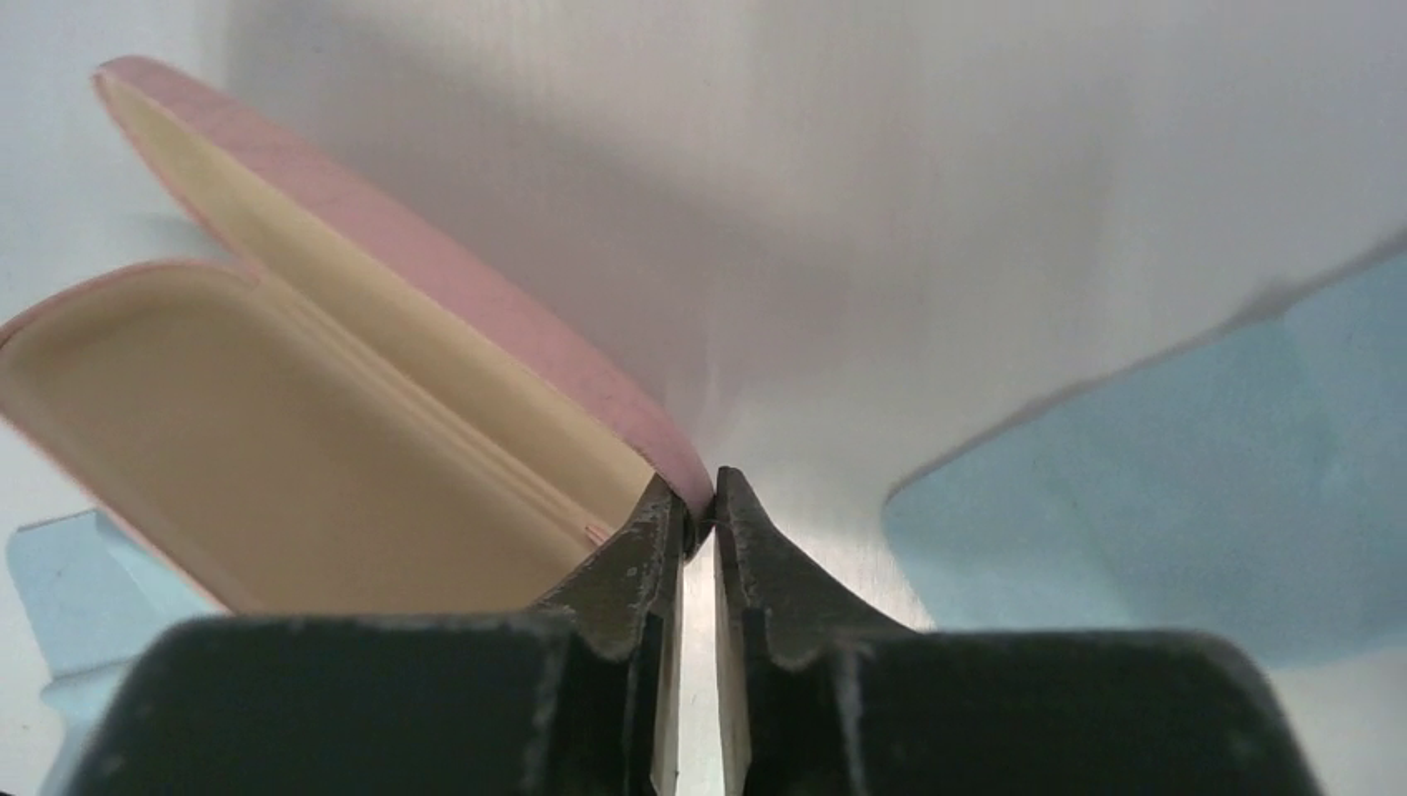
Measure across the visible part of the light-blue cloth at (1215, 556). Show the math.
Real size: about 6.7 cm
Edge pixels: (1135, 371), (1261, 662)
Apparent size = sqrt((1261 - 1135)^2 + (662 - 371)^2) = 317 px
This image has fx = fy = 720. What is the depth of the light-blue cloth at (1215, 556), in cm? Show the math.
Depth = focal length * real size / apparent size = 720 * 6.7 / 317 = 15.2 cm
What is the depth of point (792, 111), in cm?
15.2
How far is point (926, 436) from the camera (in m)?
0.156
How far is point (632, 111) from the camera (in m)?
0.160
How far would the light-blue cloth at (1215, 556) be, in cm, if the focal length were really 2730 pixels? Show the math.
Depth = focal length * real size / apparent size = 2730 * 6.7 / 317 = 57.7 cm
